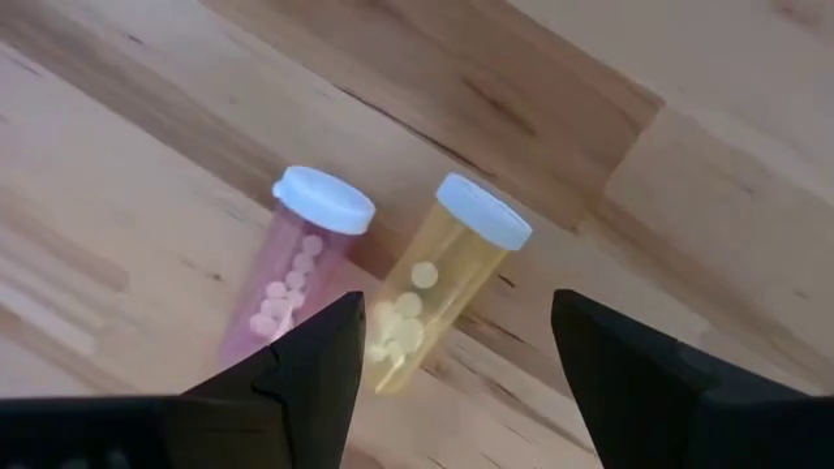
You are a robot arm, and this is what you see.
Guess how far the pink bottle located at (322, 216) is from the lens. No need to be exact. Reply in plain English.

From the lens, the pink bottle located at (322, 216) is about 11 cm away.

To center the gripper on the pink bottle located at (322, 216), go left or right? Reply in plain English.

The lateral correction needed for the pink bottle located at (322, 216) is to the left.

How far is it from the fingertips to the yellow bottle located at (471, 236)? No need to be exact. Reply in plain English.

From the end effector fingertips to the yellow bottle located at (471, 236) it is 2 cm.

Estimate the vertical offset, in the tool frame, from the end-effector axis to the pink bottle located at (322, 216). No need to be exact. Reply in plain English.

The up/down move of the end effector in its own frame that lines it up with the pink bottle located at (322, 216) is 2 cm up.

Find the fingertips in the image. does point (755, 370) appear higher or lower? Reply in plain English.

Point (755, 370) is lower in the image.

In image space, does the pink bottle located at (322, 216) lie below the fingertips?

No.

